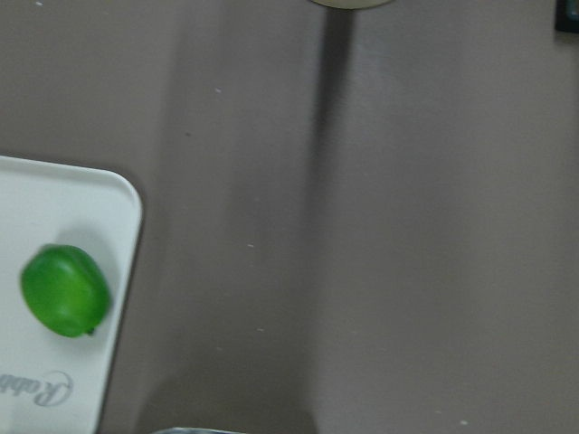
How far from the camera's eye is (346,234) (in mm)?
321

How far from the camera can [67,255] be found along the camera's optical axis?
292 millimetres

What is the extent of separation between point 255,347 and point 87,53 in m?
0.281

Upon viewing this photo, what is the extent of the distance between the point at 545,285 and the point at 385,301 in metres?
0.118

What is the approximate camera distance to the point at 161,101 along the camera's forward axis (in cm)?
34.4

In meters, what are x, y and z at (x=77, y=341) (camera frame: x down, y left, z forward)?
(0.097, 0.164, 0.321)

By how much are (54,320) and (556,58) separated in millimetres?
421

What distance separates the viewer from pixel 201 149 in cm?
33.7

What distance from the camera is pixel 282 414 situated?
1.008 feet

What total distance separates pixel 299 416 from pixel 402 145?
0.219 m

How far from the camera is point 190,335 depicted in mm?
318

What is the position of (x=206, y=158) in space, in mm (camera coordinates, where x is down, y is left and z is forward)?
(-46, 67, 335)

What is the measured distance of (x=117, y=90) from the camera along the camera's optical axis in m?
0.347

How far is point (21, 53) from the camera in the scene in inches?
14.07

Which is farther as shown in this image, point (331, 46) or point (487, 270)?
point (331, 46)

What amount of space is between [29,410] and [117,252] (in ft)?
0.445

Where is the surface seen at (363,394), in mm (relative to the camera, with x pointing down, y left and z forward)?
(131, -53, 306)

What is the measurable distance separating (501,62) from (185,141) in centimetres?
25.9

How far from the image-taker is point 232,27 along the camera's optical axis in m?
0.349

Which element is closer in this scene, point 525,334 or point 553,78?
point 525,334
